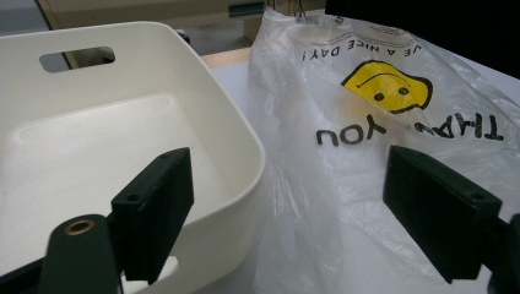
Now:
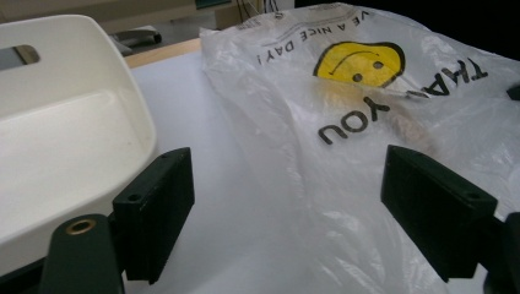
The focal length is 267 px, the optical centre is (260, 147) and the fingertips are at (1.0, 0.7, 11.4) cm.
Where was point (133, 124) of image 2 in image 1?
[194, 128]
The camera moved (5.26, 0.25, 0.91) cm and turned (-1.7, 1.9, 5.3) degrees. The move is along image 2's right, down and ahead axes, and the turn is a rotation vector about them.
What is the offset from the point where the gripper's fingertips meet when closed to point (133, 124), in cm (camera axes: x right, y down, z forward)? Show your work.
In image 1: (194, 128)
Lens distortion: small
With the camera's turn undone = (194, 128) rotated by (1.7, -1.9, -5.3) degrees = (183, 126)
Parallax in x = 183 − 133 = 50 px
Pixels from centre = 183 − 260 = -77 px
Depth = (focal length × move right − pixels from centre × move ahead) ÷ parallax = (267 × 5.26 − (-77) × 0.91) ÷ 50 = (1404.42 − (-70.07)) ÷ 50 = 1474.49 ÷ 50 = 29.5 cm
Right of the camera = (x − centre x) × depth ÷ focal length = (133 − 260) × 29.5 ÷ 267 = -14.0 cm
Down from the camera = (y − centre y) × depth ÷ focal length = (124 − 147) × 29.5 ÷ 267 = -2.5 cm
Offset = (right, down, depth) − fingertips = (-14.0, -2.5, 29.5) − (1.0, 0.7, 11.4) = (-15.0, -3.2, 18.1) cm
Between the fingers? no
